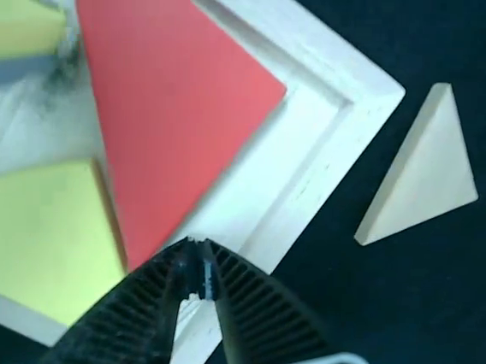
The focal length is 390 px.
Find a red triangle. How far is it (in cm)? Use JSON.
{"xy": [171, 110], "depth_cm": 10.9}
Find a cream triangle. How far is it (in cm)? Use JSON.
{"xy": [423, 171], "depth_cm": 11.1}
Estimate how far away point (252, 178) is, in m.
0.117
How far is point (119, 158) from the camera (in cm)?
11.3
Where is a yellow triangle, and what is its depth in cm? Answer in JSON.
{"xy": [34, 231], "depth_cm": 11.7}
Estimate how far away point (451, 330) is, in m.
0.137
